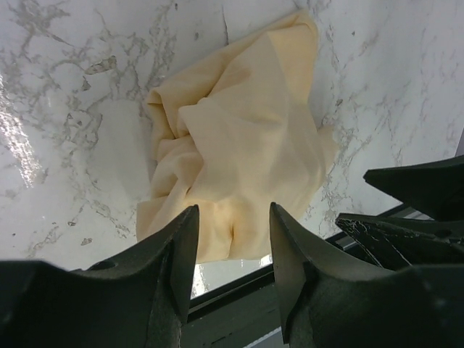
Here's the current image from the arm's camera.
Operator: How far are the pincers' tips from the yellow cloth located at <239, 146>? Measure in m.
Robot: 0.040 m
